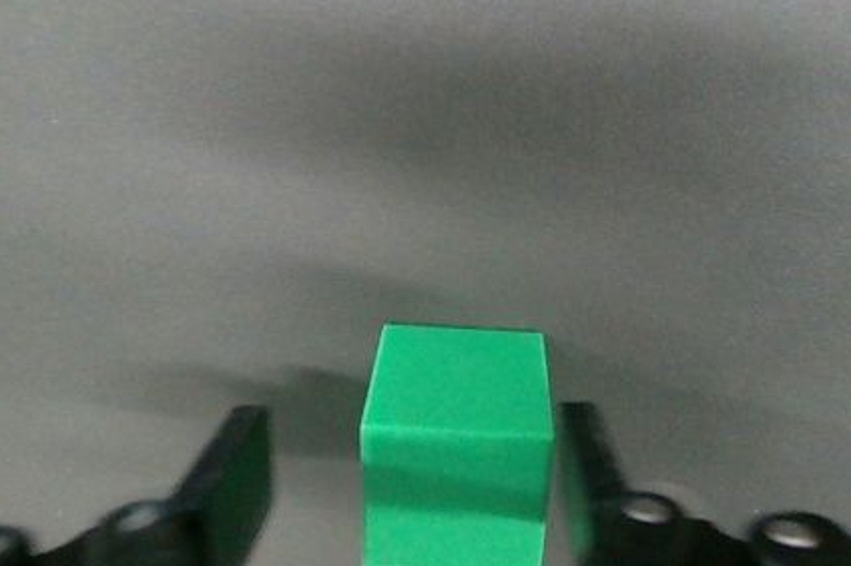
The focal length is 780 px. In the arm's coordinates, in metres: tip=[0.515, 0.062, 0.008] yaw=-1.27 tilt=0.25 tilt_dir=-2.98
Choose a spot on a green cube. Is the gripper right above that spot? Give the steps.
Green cube: pixel (456, 422)
Spot straight below the gripper: (417, 475)
Offset right in the image ~ 0.010 m
Offset up in the image ~ 0.024 m
Image right, in the arm's axes = (cos(yaw), sin(yaw)) = (cos(-1.27), sin(-1.27)) = (0.296, -0.955)
Image up, in the arm's axes = (-sin(yaw), cos(yaw)) = (0.955, 0.296)
Move = offset right * image right + offset up * image up = 0.010 * (0.296, -0.955) + 0.024 * (0.955, 0.296) = (0.026, -0.002) m
Goal = tip + move = (0.515, 0.062) + (0.026, -0.002) = (0.541, 0.060) m
Length of the move = sqrt(0.026**2 + (-0.002)**2) = 0.026 m
Lined up (within 0.02 m)? 0.026 >= 0.02, so no
